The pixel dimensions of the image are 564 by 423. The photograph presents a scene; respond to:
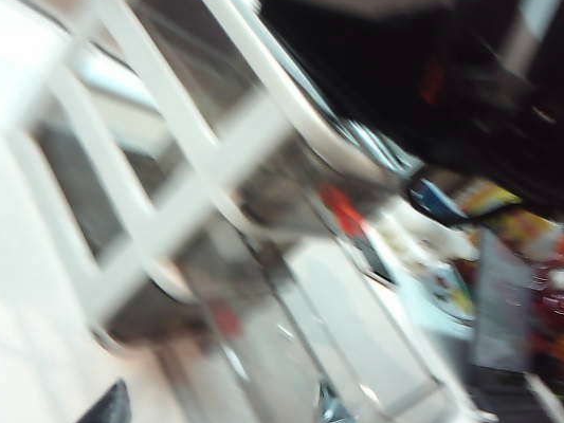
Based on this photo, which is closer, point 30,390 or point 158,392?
point 30,390

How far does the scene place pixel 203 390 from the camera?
28.0cm

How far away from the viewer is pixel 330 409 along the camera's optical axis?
87mm

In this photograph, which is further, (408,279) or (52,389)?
(408,279)

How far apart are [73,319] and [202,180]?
0.344 ft

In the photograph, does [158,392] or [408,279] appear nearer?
[158,392]

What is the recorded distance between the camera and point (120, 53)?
0.820ft

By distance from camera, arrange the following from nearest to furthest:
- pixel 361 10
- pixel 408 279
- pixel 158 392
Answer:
pixel 158 392, pixel 361 10, pixel 408 279

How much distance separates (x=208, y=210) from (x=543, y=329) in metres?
0.829

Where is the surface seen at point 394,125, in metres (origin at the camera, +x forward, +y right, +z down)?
(0.224, 0.052, -0.040)

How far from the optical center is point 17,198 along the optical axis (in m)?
0.275

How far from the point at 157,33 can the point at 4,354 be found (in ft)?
0.552

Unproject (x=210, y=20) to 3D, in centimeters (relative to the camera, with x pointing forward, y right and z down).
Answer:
(22.4, -3.4, -9.0)

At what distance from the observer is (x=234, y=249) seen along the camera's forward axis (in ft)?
0.716

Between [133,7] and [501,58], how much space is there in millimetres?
183

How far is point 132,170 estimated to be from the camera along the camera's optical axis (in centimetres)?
24.8

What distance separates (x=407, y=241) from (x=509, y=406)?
28.1cm

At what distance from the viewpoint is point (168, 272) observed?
22.2cm

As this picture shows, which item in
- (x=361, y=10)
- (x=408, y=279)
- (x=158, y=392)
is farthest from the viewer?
(x=408, y=279)

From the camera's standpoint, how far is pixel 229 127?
0.697 ft

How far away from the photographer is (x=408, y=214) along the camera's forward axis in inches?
31.94

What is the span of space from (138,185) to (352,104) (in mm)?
113

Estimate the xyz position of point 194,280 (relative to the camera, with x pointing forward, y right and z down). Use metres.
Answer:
(0.225, -0.041, 0.033)
